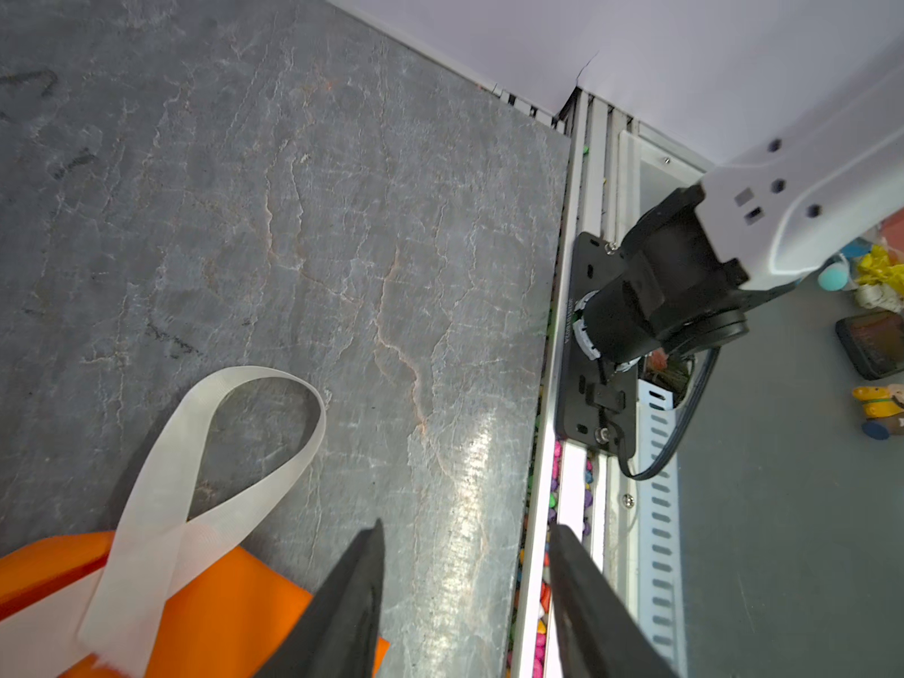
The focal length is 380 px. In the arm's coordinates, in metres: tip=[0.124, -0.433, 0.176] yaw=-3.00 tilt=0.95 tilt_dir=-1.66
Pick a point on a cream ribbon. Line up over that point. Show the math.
Cream ribbon: at (99, 617)
Spot straight below the gripper: (373, 541)
Error right in the image ≈ -0.109 m
Error up in the image ≈ -0.022 m
Image right, in the arm's axes = (cos(yaw), sin(yaw)) = (cos(-3.00), sin(-3.00)) = (-0.990, -0.141)
Image up, in the arm's axes = (-sin(yaw), cos(yaw)) = (0.141, -0.990)
Move = error right × image right + error up × image up = -0.109 × (-0.990, -0.141) + (-0.022) × (0.141, -0.990) = (0.105, 0.037) m
Target = tip + move = (0.124, -0.433) + (0.105, 0.037) = (0.229, -0.396) m
Length of the move = √(0.105² + 0.037²) = 0.111 m
Lined up before moving (within 0.02 m)? 0.111 ≥ 0.02, so no
